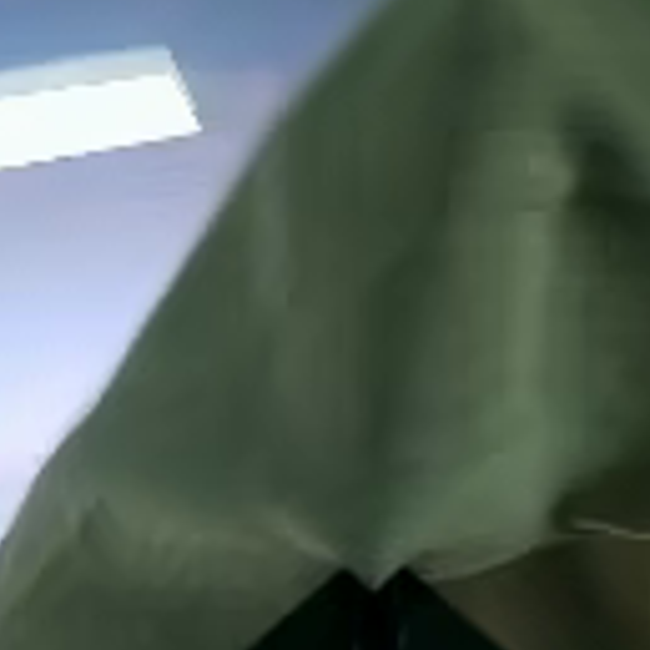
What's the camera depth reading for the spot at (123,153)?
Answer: 33.1 inches
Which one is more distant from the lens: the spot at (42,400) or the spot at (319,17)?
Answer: the spot at (319,17)
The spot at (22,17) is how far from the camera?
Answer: 35.1 inches
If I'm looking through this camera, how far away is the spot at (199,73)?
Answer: 36.4 inches
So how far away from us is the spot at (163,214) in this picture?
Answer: 32.3 inches
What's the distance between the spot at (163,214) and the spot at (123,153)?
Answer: 2.2 inches
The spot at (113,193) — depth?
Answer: 32.1 inches
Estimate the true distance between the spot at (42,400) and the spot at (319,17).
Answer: 17.9 inches
